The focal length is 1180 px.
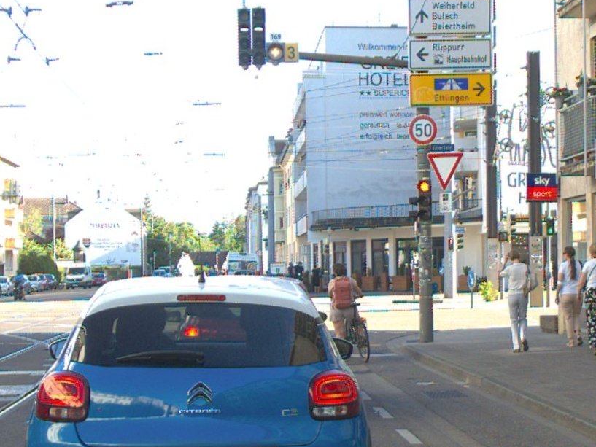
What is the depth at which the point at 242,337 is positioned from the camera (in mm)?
5671

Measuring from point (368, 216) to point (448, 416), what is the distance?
6207 cm

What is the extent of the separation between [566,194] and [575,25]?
3.17 metres

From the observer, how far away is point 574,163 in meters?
20.8

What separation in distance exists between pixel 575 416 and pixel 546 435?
716 mm

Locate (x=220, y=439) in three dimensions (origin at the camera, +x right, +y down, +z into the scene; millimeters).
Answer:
(-352, 940, 5362)

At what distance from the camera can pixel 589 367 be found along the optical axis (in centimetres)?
1600

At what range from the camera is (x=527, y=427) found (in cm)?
1149

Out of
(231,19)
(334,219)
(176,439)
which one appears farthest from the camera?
(334,219)

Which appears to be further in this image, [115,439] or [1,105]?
[1,105]

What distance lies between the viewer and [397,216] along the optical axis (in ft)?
246

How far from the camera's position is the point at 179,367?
5.49 metres

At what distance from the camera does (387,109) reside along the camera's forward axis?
247 ft

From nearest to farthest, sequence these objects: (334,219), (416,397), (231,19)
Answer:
(416,397) → (231,19) → (334,219)

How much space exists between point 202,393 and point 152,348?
34cm

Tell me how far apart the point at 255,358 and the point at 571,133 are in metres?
16.7

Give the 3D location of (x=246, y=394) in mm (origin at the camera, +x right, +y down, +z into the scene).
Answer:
(-236, 753, 5429)

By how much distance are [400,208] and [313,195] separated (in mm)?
5611

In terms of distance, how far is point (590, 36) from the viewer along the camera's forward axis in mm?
21829

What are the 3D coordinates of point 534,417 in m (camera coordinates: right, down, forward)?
(2.49, 1.94, 12.26)

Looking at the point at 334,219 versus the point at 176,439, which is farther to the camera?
the point at 334,219

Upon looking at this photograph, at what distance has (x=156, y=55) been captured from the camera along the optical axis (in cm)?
2402
